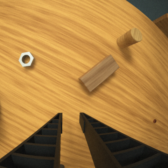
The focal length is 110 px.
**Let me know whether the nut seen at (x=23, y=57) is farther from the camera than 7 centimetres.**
Yes.

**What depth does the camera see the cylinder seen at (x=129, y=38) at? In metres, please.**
0.163 metres.

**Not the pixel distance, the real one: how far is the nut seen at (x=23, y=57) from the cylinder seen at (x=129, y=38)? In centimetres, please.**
19.2 centimetres.

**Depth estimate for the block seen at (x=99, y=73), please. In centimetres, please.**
18.0 centimetres.

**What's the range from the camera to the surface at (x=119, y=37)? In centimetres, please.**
19.4 centimetres.

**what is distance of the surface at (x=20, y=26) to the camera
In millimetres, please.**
169 millimetres.

